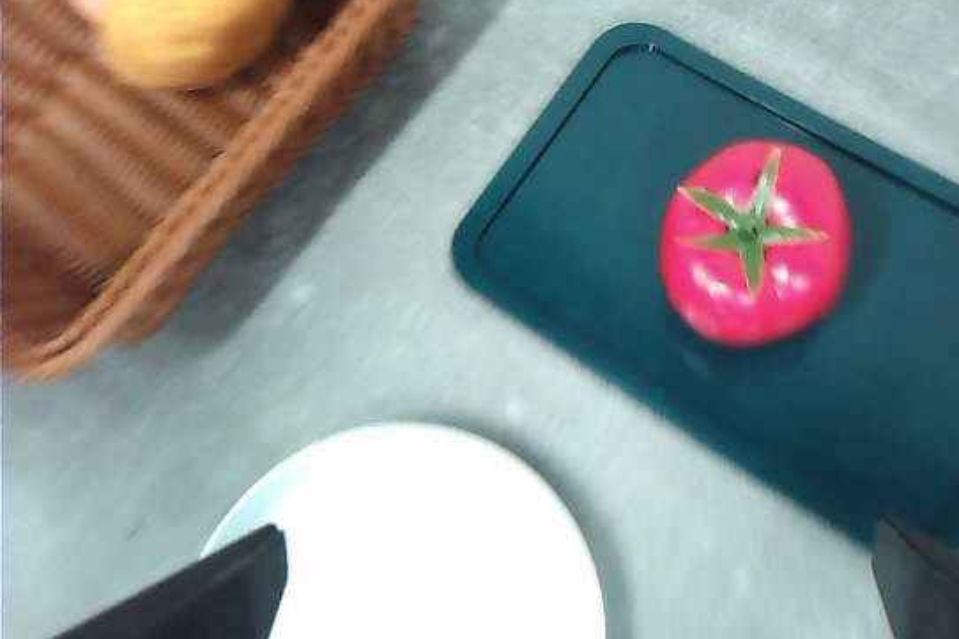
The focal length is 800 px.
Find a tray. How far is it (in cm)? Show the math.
Location: (958, 393)
Edges: (684, 429), (869, 139)
Span in the image = √((869 - 684)² + (429 - 139)²) = 344 px
Real span ≈ 15.8 cm
Distance from the camera = focal length · real span / span in the image = 800 · 15.8 / 344 = 36.7 cm
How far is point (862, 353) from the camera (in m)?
0.35
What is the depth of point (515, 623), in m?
0.34
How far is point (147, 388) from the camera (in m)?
0.39
